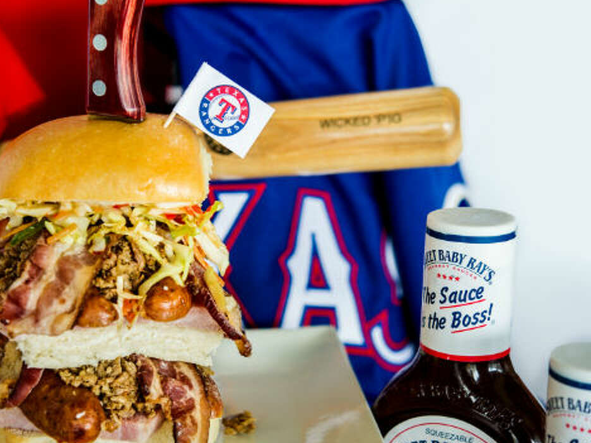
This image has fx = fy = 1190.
1. I need the length of the white bottle cap near (468, 284).
72mm
2. What's the minimum gripper opening that fits around the sausage link near (64, 410)?
28mm
3. Is the white bottle cap near (468, 284)'s width under 20mm? Answer yes or no.
no
